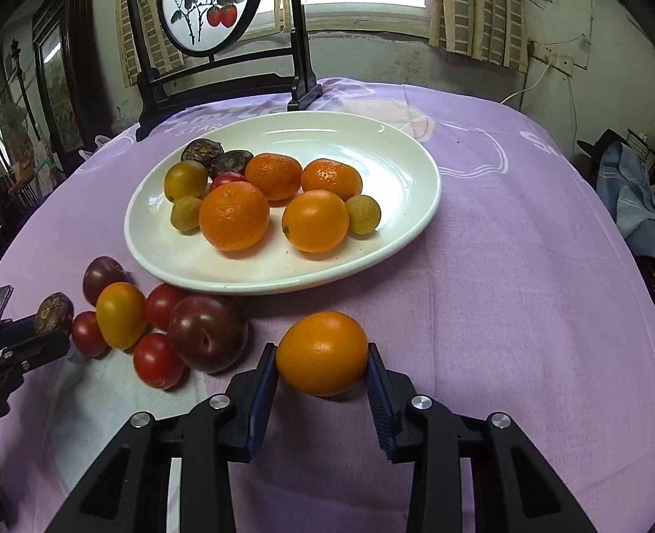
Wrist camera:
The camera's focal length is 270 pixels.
Weighing pixel x=532, y=396 against pixel x=308, y=187 for camera distance, the nearer is pixel x=532, y=396.
Between pixel x=102, y=302 and pixel x=169, y=236, the one more in the foreground is pixel x=102, y=302.
Taking depth into account, pixel x=397, y=272 and pixel x=532, y=396 are four inches apart.
